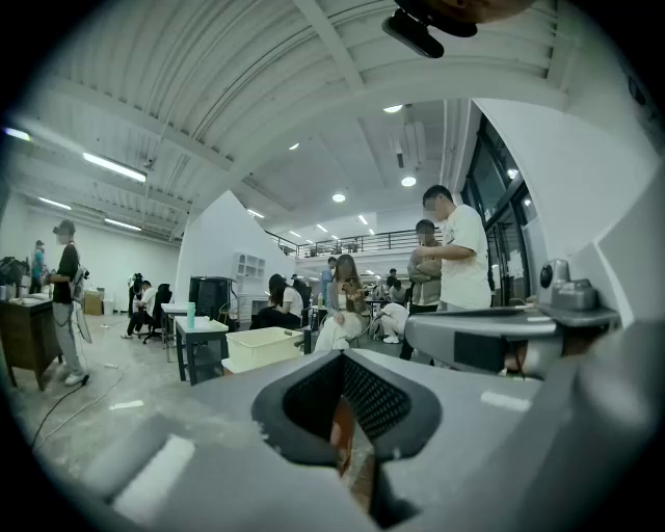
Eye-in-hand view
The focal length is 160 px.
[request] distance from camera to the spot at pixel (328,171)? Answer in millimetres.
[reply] It's about 5147 millimetres away.
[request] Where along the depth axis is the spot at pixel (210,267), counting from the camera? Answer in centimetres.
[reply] Roughly 300.8 centimetres from the viewpoint.
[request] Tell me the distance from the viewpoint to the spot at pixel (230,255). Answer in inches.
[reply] It's 140.4 inches away.
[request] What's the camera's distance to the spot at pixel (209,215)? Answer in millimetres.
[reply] Estimated at 2954 millimetres.
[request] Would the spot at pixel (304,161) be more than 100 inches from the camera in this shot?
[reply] Yep
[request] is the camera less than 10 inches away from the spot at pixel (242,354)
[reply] Nope
